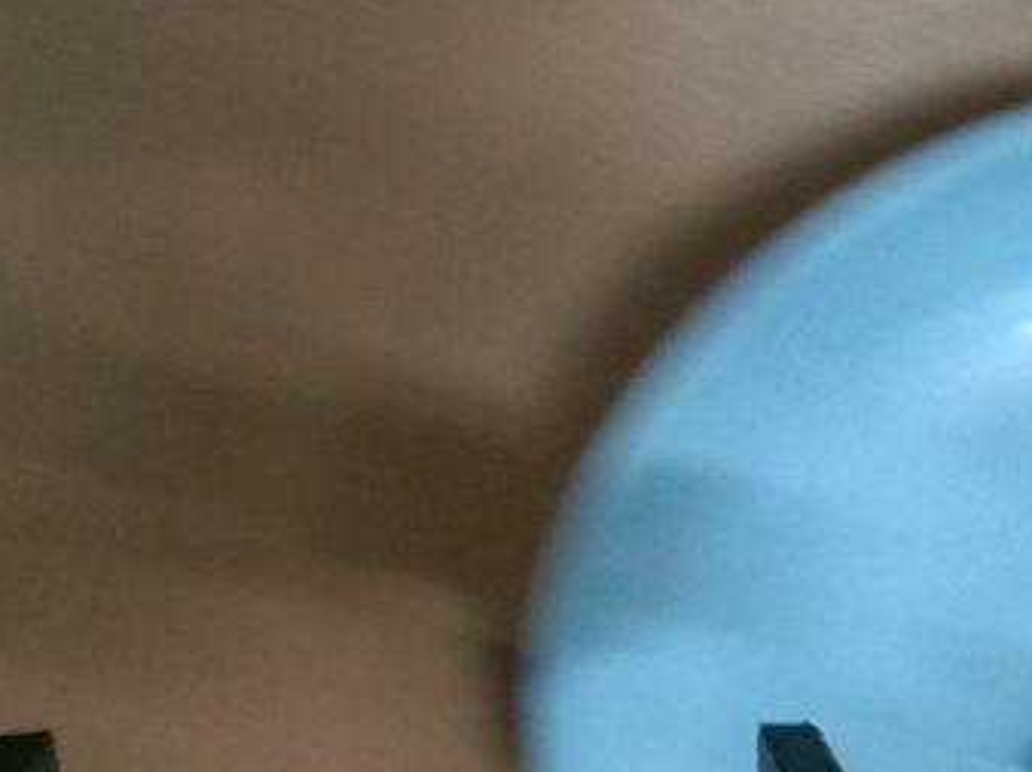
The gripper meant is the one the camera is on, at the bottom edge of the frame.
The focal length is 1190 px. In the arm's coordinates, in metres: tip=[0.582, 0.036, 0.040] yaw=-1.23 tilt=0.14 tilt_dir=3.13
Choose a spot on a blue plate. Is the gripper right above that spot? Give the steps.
Blue plate: at (987, 489)
Where the gripper would land: (437, 592)
Gap right in the image ≈ 0.092 m
Gap up in the image ≈ 0.022 m
Image right, in the arm's axes = (cos(yaw), sin(yaw)) = (cos(-1.23), sin(-1.23)) = (0.334, -0.942)
Image up, in the arm's axes = (-sin(yaw), cos(yaw)) = (0.942, 0.334)
Move = gap right * image right + gap up * image up = 0.092 * (0.334, -0.942) + 0.022 * (0.942, 0.334) = (0.051, -0.079) m
Target = tip + move = (0.582, 0.036) + (0.051, -0.079) = (0.633, -0.043) m
Length of the move = sqrt(0.051^2 + (-0.079)^2) = 0.094 m
Lined up (within 0.02 m)? 0.094 >= 0.02, so no
